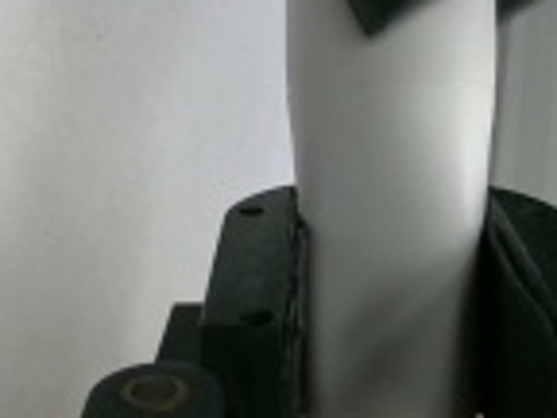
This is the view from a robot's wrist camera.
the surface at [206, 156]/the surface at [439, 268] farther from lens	The surface at [206, 156].
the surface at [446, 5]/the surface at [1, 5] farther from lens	The surface at [1, 5].
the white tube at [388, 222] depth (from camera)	0.079 m.
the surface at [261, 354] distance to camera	0.073 m.
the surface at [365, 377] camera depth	0.084 m.
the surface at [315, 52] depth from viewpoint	0.080 m.
